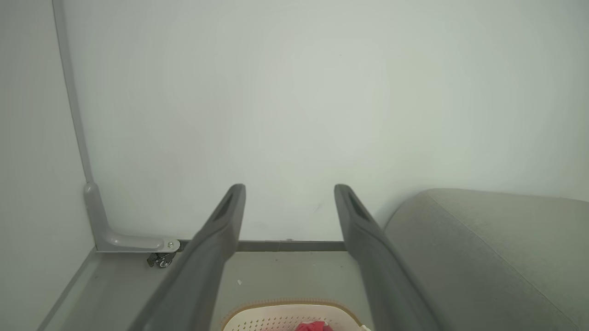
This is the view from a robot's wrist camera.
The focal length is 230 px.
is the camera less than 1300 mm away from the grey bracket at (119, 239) yes
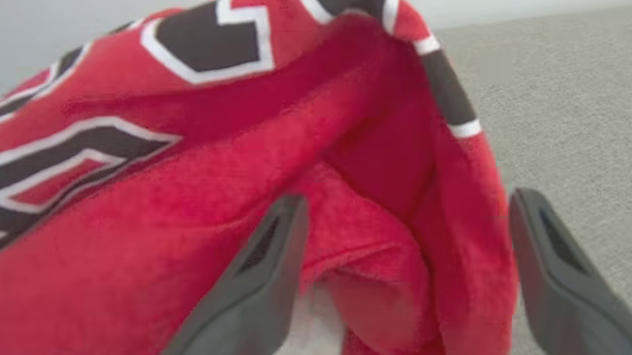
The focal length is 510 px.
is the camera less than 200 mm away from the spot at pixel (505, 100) no
